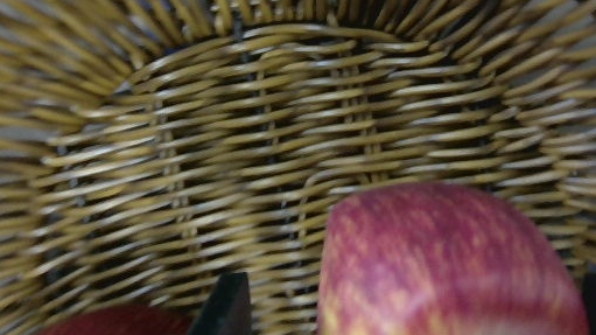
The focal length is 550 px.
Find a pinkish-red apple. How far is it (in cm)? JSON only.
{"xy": [447, 294], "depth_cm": 12.5}
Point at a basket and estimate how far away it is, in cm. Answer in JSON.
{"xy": [230, 49], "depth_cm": 18.4}
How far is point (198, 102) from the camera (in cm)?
18.9
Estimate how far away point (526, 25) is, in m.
0.165
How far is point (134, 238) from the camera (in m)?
0.201
